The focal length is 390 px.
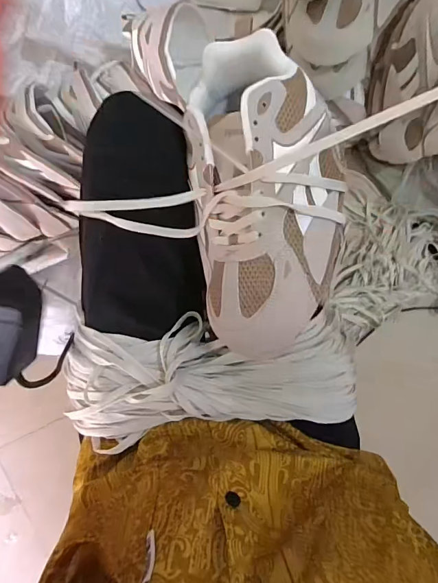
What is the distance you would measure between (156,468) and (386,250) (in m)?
0.579

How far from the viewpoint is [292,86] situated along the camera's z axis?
30.8 cm

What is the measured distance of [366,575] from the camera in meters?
0.235

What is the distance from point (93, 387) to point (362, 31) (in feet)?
1.799

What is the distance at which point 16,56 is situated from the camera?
62.6cm

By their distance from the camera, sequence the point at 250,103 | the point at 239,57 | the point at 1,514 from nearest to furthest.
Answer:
the point at 250,103
the point at 239,57
the point at 1,514

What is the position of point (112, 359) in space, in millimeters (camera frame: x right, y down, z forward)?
(-103, 65, 370)

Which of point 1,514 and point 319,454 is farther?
point 1,514

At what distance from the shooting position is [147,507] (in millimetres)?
289

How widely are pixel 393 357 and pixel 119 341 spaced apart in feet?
2.225

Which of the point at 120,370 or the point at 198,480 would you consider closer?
the point at 198,480

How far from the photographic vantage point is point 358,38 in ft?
1.667

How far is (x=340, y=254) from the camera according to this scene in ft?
2.444

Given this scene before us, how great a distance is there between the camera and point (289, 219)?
30.0 cm

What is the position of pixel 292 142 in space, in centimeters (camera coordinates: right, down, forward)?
(5.7, -11.5, 29.8)

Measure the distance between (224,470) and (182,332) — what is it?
13.7cm

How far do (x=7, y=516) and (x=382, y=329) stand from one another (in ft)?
2.863

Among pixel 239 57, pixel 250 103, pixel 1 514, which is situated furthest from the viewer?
pixel 1 514

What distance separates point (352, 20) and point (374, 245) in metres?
0.372

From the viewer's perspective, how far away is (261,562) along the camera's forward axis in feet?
0.853

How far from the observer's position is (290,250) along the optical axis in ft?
0.975

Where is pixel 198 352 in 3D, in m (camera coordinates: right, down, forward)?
(-0.020, 0.061, 0.385)

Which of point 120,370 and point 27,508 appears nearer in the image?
point 120,370
